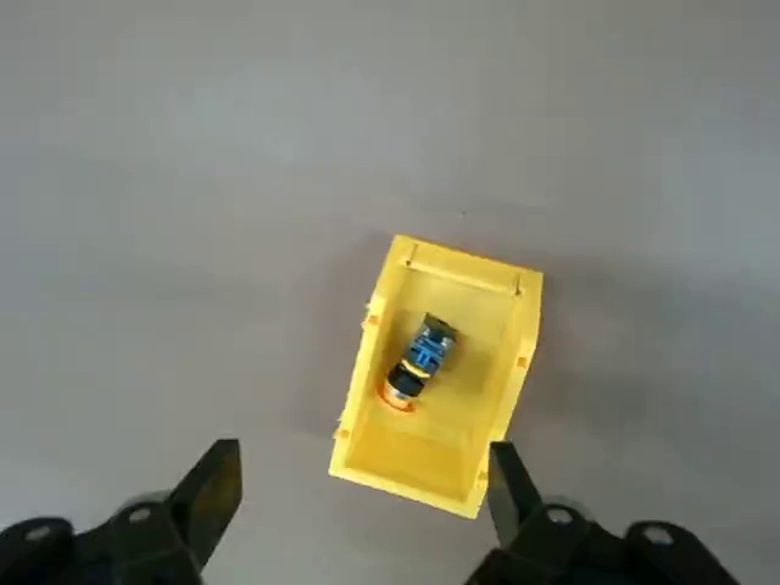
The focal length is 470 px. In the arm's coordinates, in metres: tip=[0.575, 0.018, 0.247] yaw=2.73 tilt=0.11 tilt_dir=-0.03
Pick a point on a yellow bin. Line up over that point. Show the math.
Yellow bin: pixel (427, 453)
Going straight down, the gripper lands at: (416, 313)
Offset right in the image: about 0.011 m
Offset up in the image: about -0.114 m
Image right, in the arm's axes = (cos(yaw), sin(yaw)) = (cos(2.73), sin(2.73)) = (-0.916, 0.400)
Image up, in the arm's axes = (-sin(yaw), cos(yaw)) = (-0.400, -0.916)
Move = offset right * image right + offset up * image up = 0.011 * (-0.916, 0.400) + (-0.114) * (-0.400, -0.916) = (0.036, 0.109) m
Goal = tip + move = (0.575, 0.018) + (0.036, 0.109) = (0.611, 0.127) m
Length of the move = sqrt(0.036^2 + 0.109^2) = 0.115 m
Lined up before moving (within 0.02 m)? 0.115 >= 0.02, so no
